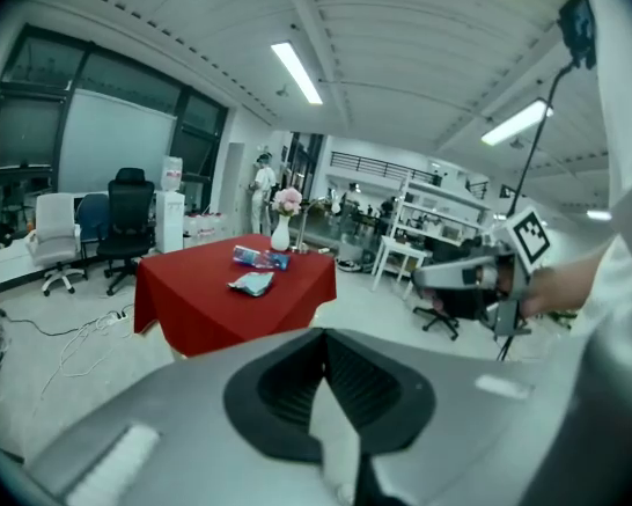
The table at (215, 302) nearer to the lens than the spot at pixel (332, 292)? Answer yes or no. yes
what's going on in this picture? a gripper's camera looks out over a big indoor workspace with a cloth-covered table holding a vase of flowers and some packets, office chairs by the windows, and someone's arm with another gripper device on the right.
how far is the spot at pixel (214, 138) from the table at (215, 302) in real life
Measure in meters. 3.65
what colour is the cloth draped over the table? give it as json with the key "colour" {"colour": "red"}
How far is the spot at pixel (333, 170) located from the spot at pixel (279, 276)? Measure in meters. 5.01
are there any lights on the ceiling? yes, there are long bright lights on the ceiling.
